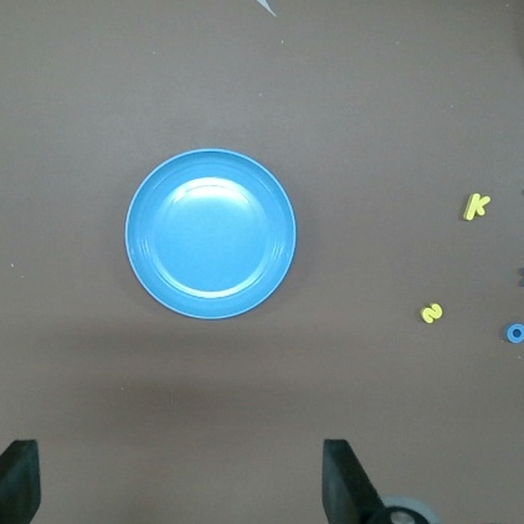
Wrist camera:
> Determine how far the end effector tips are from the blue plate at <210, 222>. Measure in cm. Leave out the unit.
42.6
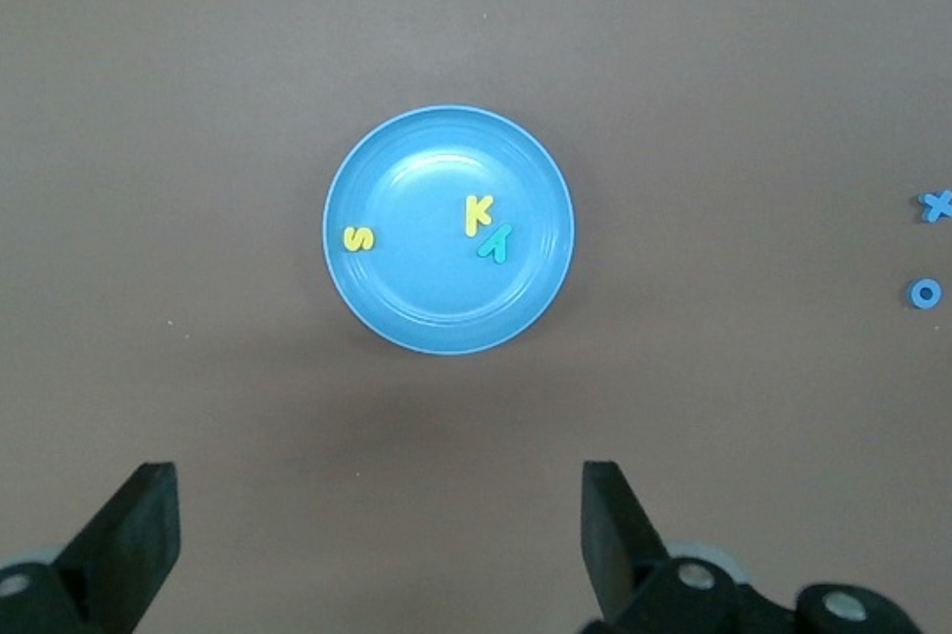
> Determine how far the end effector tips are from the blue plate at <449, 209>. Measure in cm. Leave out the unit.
39.8
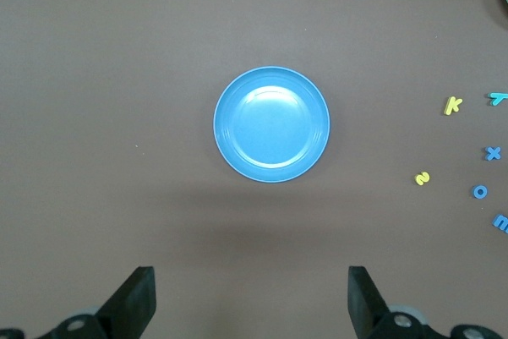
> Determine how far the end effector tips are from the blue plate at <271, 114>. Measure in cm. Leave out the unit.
42.7
